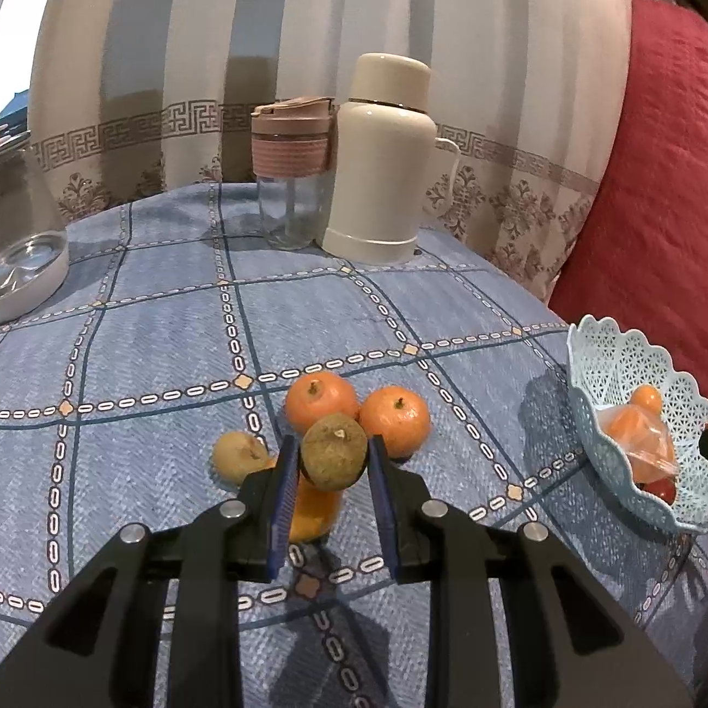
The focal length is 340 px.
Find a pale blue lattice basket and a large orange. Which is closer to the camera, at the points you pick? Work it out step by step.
Pale blue lattice basket: pixel (610, 362), depth ≈ 23.6 cm
Large orange: pixel (395, 414), depth ≈ 16.6 cm
Depths: 16.6 < 23.6
Answer: large orange
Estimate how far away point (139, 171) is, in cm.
40.3
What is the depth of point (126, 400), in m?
0.185
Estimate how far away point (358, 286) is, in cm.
31.0
